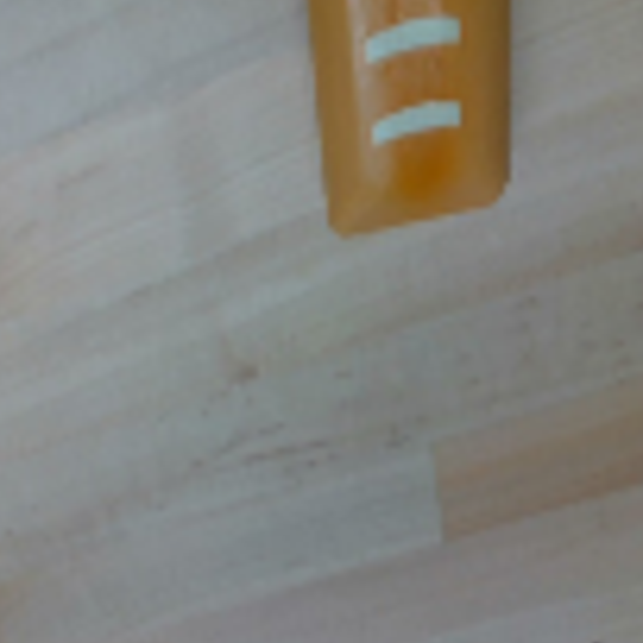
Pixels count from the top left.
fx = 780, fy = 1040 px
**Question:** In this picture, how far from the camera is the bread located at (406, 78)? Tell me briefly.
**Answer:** 0.175 m.

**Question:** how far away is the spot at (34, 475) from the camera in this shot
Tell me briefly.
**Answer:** About 0.250 m from the camera.

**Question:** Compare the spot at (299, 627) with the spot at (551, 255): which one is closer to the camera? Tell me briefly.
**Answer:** I'd say the spot at (551, 255).

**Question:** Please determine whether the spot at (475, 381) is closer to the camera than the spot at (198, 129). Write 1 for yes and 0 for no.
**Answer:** 0

